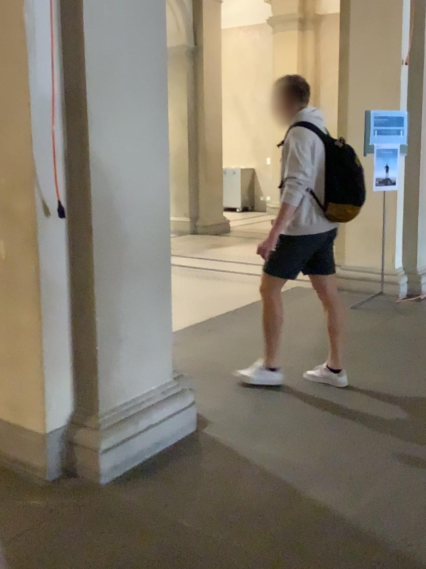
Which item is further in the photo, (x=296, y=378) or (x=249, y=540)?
(x=296, y=378)

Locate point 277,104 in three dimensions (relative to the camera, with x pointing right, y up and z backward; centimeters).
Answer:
(39, 107, -389)

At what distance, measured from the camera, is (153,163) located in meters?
3.22

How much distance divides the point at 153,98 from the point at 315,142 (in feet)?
3.58

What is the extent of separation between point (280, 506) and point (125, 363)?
99 centimetres

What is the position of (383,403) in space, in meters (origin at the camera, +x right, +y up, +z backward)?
(0.99, -0.69, -3.89)

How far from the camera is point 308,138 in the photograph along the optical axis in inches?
150

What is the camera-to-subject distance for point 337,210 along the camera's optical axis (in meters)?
3.84

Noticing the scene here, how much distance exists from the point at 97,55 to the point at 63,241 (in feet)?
2.73

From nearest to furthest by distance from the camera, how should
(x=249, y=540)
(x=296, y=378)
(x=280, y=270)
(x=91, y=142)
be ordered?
(x=249, y=540) < (x=91, y=142) < (x=280, y=270) < (x=296, y=378)

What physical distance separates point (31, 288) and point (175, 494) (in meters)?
1.10

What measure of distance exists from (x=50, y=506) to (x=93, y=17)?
209cm

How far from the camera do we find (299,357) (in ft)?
15.1

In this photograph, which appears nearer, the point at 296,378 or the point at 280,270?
the point at 280,270

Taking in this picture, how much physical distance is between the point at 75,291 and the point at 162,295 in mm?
542

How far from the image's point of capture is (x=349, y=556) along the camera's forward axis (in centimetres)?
250

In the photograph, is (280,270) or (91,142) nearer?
(91,142)

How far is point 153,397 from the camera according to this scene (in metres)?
3.41

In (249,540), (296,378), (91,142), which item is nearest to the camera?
(249,540)

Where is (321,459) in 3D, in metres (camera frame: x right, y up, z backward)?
(0.52, -0.84, -3.24)

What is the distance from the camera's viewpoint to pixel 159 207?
3.29 m

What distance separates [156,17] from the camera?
10.2 ft

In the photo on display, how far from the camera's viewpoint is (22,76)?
2.84 m
